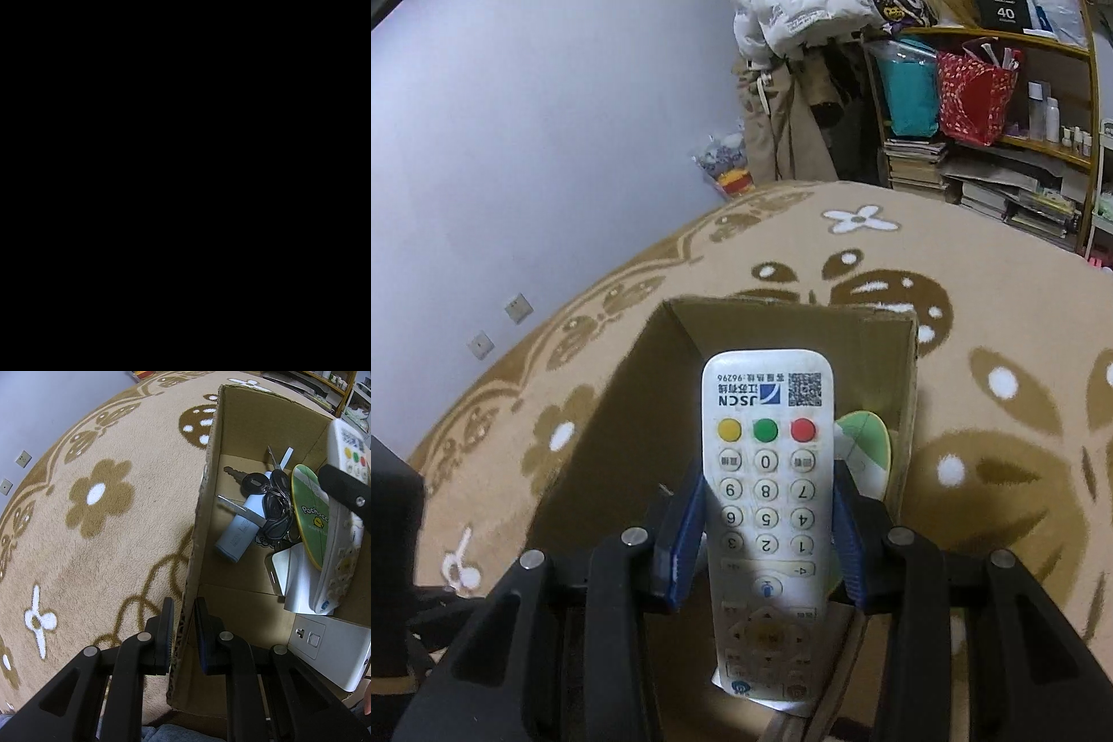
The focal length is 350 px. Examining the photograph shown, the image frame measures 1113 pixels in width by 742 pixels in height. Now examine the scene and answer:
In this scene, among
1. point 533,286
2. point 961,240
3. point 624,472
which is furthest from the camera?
point 533,286

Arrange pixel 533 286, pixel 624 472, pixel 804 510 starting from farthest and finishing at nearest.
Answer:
pixel 533 286, pixel 624 472, pixel 804 510

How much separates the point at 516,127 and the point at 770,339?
1.228 meters

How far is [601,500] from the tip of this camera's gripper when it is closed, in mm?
101

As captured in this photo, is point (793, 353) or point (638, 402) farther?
point (638, 402)

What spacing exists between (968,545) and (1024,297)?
0.774 feet

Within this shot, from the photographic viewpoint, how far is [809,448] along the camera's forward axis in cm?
10.2

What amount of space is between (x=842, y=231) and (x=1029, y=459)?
324 millimetres

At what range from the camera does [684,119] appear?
1052 mm

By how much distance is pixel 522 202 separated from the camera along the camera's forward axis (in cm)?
91.6

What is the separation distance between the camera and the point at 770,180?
3.615ft

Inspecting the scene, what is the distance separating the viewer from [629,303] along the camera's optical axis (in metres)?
0.439

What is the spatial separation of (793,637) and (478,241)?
1.320 m

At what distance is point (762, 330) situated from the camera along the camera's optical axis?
19.3 cm

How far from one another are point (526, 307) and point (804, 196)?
1.061 meters

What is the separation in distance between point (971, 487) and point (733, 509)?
0.543 ft

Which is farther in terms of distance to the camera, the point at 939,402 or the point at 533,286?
the point at 533,286

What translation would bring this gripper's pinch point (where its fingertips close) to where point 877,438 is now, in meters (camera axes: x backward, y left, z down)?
(-0.064, -0.068, 0.000)

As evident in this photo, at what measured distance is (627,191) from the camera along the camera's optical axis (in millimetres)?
1096

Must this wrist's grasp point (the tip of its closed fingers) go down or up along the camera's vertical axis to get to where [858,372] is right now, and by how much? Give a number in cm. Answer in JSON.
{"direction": "up", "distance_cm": 3.9}

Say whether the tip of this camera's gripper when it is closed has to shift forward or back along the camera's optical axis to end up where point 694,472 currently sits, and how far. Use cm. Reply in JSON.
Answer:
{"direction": "back", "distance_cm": 2.2}

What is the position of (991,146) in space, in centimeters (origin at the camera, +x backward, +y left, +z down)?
(-65.2, -68.5, -64.4)

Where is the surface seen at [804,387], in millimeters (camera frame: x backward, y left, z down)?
(-106, -19, 5)

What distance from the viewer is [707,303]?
194 mm

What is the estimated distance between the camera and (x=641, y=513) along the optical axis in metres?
0.200

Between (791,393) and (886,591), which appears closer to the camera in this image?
(886,591)

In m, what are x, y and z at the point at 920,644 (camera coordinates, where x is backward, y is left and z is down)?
(-0.041, -0.030, 0.047)
